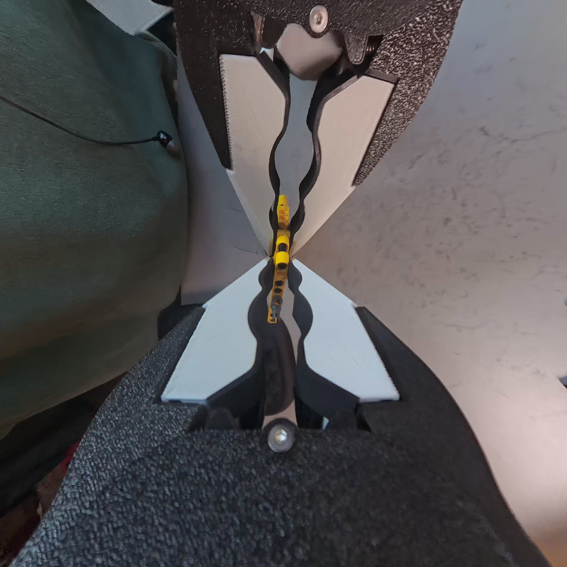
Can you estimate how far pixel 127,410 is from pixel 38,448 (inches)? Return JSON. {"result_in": 72.5}
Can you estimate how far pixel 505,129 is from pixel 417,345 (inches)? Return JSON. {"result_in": 6.1}
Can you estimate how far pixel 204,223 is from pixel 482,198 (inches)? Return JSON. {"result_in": 9.5}
